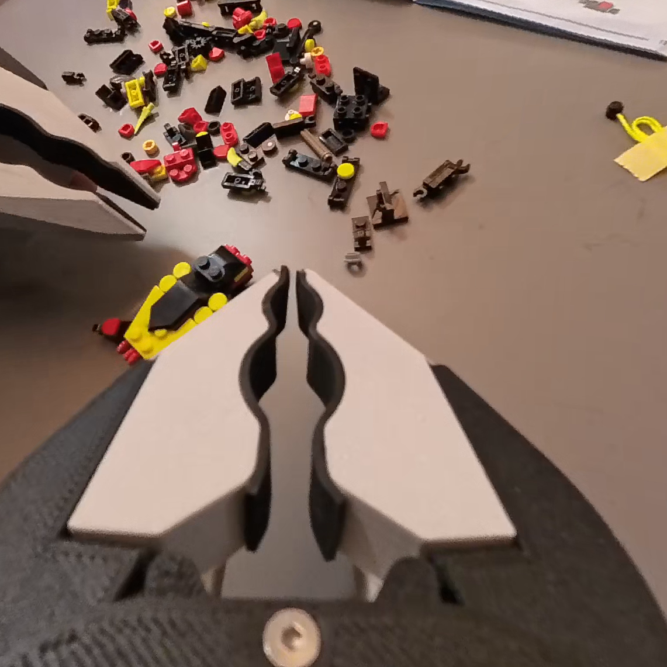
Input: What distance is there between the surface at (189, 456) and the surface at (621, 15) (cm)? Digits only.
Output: 29.8
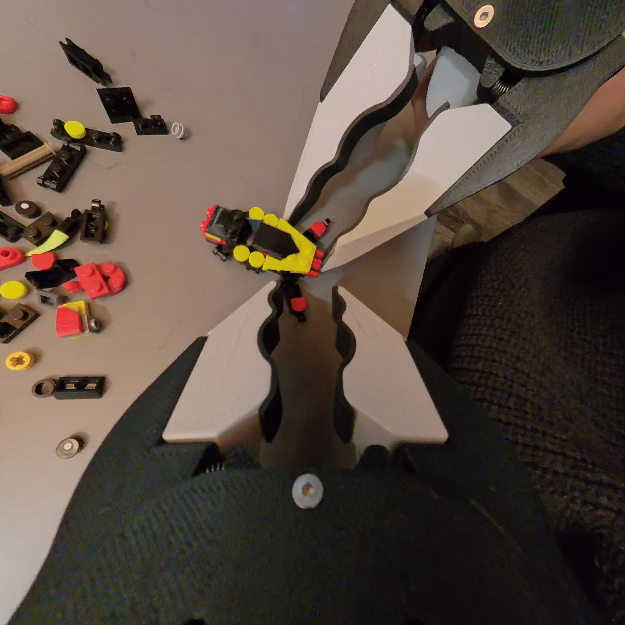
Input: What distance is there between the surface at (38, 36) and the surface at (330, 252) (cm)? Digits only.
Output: 19.5
